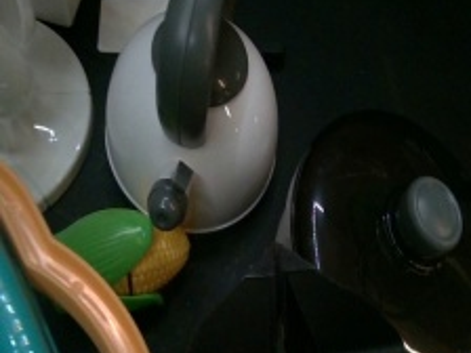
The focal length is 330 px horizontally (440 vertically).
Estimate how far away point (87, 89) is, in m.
0.225
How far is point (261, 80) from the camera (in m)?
0.206
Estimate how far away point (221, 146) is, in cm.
18.8
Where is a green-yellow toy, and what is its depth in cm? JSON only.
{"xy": [127, 253], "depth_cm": 17.2}
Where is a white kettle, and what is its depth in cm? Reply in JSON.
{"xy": [190, 120], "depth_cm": 15.7}
